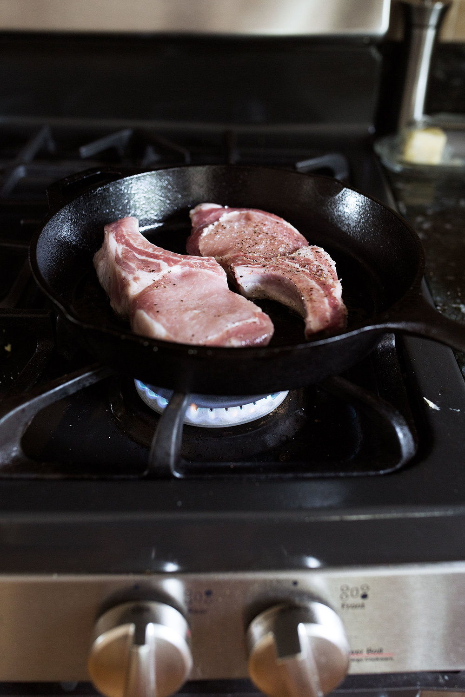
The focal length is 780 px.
How do the skillet handle at (79, 185) and the skillet rim at (204, 348) compare, which is closer to the camera?
1. the skillet handle
2. the skillet rim
2
Which of the burner cap at (213, 406) and the skillet rim at (204, 348) is the physically bigger object?
1. the skillet rim
2. the burner cap
1
Can you tell how far the burner cap at (213, 406) is from the camera?
1. 22.8 inches
2. 12.9 inches
1
Not the pixel distance, the real one: how far is the skillet rim at (204, 348) from the rib bone in pork chop at (174, 292)?
1. 5.3 inches
2. 10.8 inches
1
The burner cap at (213, 406) to the skillet handle at (79, 185), how far?
1. 6.1 inches
2. 18.1 inches
3. 10.5 inches
3
